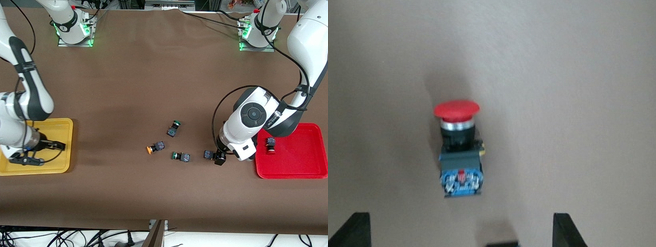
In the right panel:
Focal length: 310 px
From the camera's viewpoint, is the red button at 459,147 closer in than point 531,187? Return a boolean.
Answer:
True
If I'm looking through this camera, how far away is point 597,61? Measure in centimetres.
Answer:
The depth is 28 centimetres.
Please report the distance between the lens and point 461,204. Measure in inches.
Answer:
Close to 12 inches.
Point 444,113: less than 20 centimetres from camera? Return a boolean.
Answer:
False
